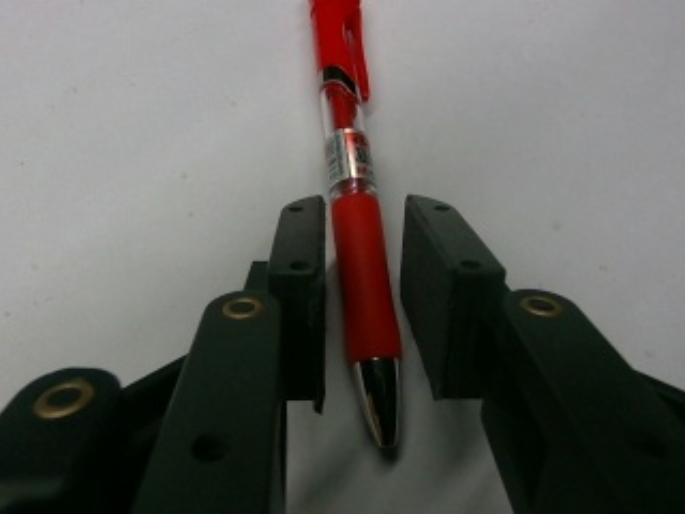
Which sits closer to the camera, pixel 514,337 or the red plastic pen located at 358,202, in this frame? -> Pixel 514,337
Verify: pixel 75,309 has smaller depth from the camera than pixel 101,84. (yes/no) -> Yes
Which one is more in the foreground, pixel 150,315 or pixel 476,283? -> Pixel 476,283
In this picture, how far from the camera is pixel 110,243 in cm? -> Around 11.1 cm
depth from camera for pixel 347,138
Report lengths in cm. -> Around 11.6 cm
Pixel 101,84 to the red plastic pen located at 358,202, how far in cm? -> Around 8.8 cm
